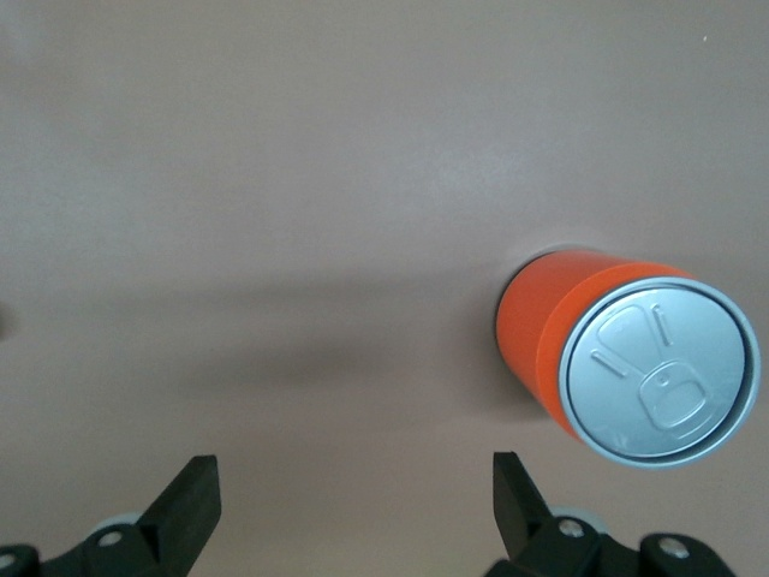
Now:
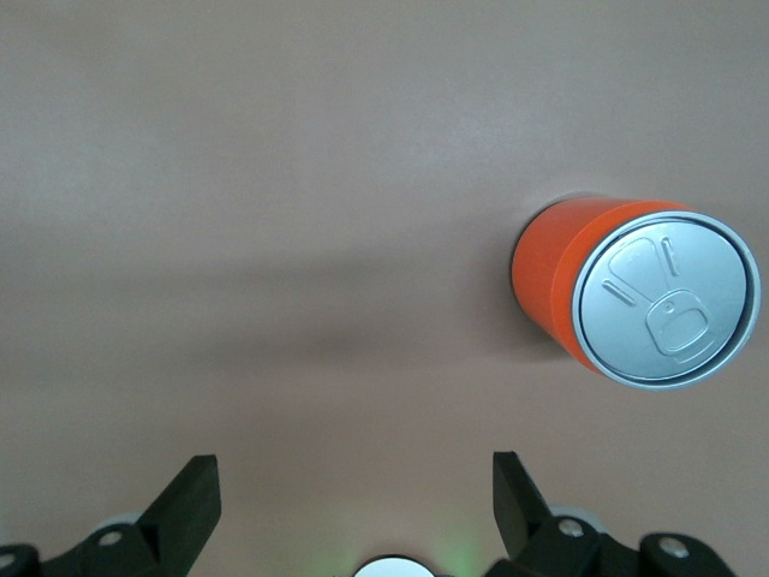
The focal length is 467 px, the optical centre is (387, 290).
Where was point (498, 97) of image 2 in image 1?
[479, 148]
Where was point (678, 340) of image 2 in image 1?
[674, 415]
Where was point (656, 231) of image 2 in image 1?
[647, 298]
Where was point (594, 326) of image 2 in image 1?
[582, 399]
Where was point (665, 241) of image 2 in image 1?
[656, 309]
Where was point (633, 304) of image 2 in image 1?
[624, 376]
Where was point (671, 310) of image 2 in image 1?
[665, 383]
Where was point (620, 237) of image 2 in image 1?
[609, 304]
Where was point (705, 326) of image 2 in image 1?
[703, 399]
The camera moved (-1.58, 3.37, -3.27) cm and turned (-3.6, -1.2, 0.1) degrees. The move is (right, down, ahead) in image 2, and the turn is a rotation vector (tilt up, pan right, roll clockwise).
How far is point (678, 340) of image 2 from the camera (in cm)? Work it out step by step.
Match in image 1: (674, 415)
Lens distortion: small
Without the rotation = (674, 415) rotated by (3.6, 1.2, -0.1) degrees = (683, 385)
Shift in y = 385 - 340 = 45 px
Pixels from centre = 385 - 290 = 95 px
Depth = (focal length * move down - pixels from centre * move ahead) / shift = (467 * 3.37 - 95 * (-3.27)) / 45 = (1573.79 - (-310.65)) / 45 = 1884.44 / 45 = 41.9 cm
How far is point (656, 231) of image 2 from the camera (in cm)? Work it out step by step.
Match in image 1: (647, 298)
Lens distortion: small
Without the rotation = (647, 298) rotated by (3.6, 1.2, -0.1) degrees = (660, 268)
Shift in y = 268 - 231 = 37 px
Pixels from centre = 268 - 290 = -22 px
Depth = (focal length * move down - pixels from centre * move ahead) / shift = (467 * 3.37 - (-22) * (-3.27)) / 37 = (1573.79 - 71.94) / 37 = 1501.85 / 37 = 40.6 cm
